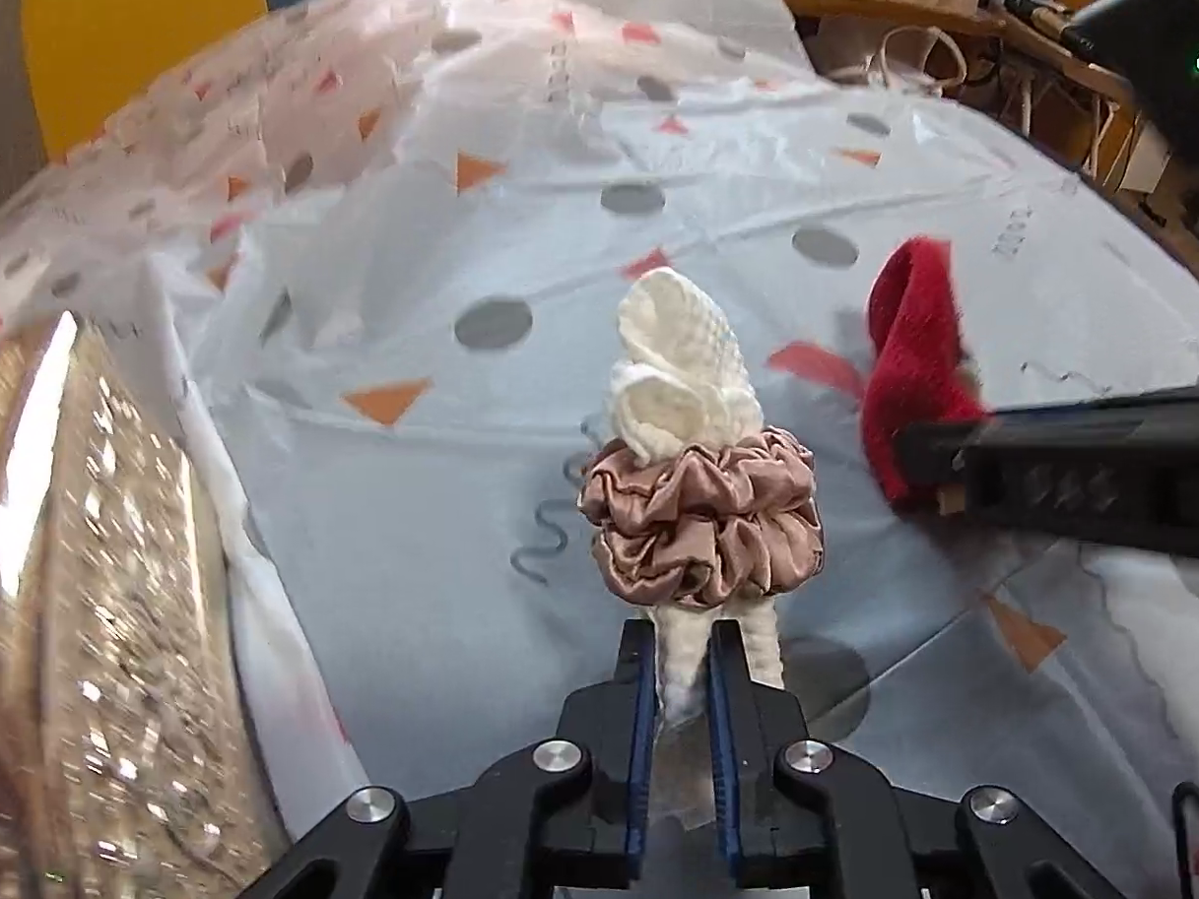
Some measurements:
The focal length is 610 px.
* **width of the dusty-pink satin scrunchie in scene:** 2.9 centimetres
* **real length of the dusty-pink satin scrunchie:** 4.4 centimetres
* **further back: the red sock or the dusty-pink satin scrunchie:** the red sock
